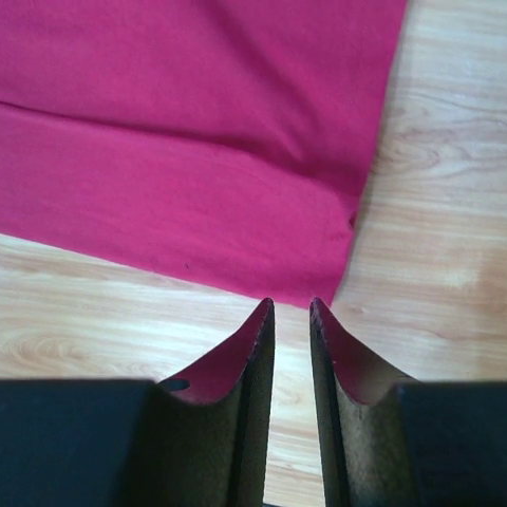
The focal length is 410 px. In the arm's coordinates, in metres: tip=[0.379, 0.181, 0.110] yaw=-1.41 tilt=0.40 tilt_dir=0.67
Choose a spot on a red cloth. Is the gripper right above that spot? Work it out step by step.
Red cloth: pixel (188, 139)
Spot straight below the gripper: (325, 211)
Error right in the image ≈ -0.074 m
Error up in the image ≈ 0.036 m
Image right, in the arm's axes = (cos(yaw), sin(yaw)) = (cos(-1.41), sin(-1.41)) = (0.160, -0.987)
Image up, in the arm's axes = (-sin(yaw), cos(yaw)) = (0.987, 0.160)
Move = error right × image right + error up × image up = -0.074 × (0.160, -0.987) + 0.036 × (0.987, 0.160) = (0.024, 0.079) m
Target = tip + move = (0.379, 0.181) + (0.024, 0.079) = (0.403, 0.260) m
Length of the move = √(0.024² + 0.079²) = 0.083 m
Lined up (within 0.02 m)? 0.083 ≥ 0.02, so no
